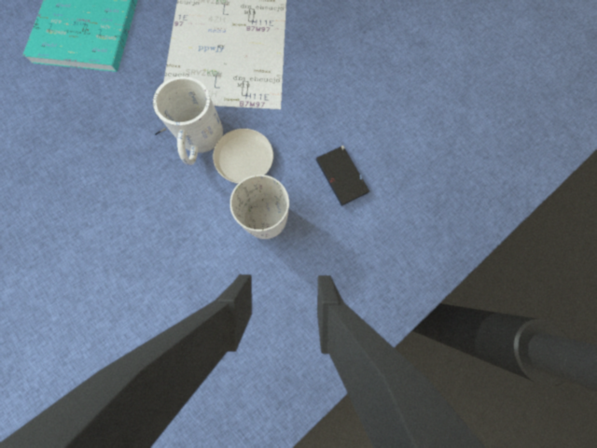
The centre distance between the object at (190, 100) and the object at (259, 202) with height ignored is 189 millimeters.
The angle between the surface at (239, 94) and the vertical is 90°.
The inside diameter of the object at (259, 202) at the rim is 72 millimeters.
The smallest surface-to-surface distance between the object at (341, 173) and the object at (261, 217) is 85 millimeters.
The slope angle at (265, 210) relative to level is 0°.
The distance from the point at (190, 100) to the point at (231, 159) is 110 millimeters.
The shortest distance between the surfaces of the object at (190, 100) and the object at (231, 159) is 5 millimeters.
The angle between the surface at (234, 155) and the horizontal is 0°.
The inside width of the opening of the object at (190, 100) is 70 millimeters.
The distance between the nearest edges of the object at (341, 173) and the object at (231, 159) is 72 millimeters.
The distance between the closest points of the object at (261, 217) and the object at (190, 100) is 97 millimeters.
